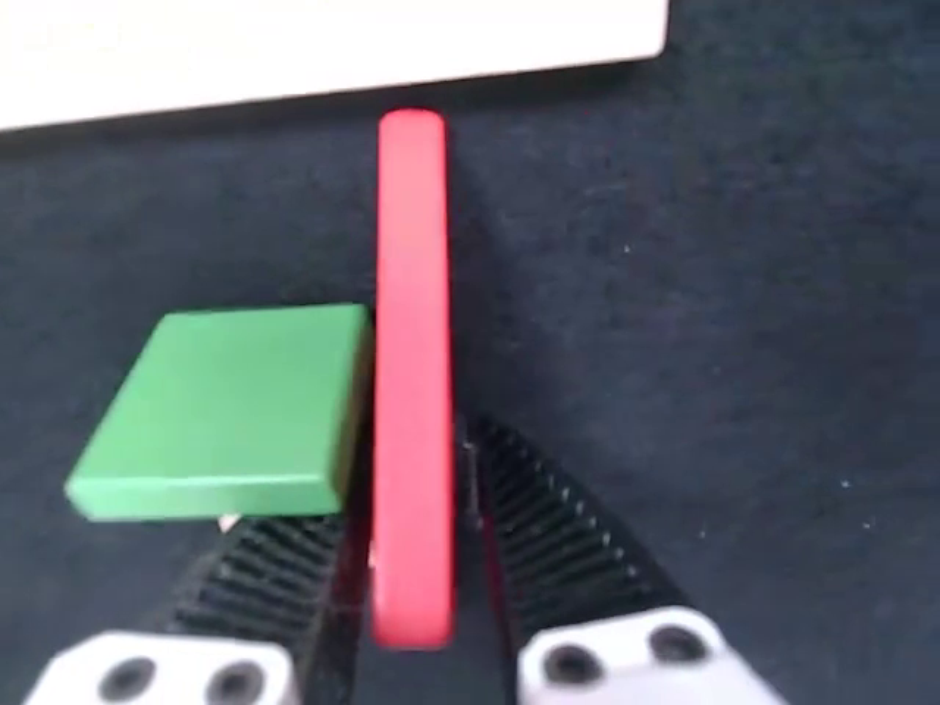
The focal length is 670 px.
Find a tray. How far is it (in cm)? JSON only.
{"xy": [323, 44], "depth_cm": 8.6}
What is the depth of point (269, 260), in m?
0.107
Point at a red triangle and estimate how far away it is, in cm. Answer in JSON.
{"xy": [411, 367], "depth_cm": 9.2}
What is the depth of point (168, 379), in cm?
9.7
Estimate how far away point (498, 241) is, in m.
0.103
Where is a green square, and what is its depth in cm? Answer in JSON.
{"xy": [221, 411], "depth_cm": 9.3}
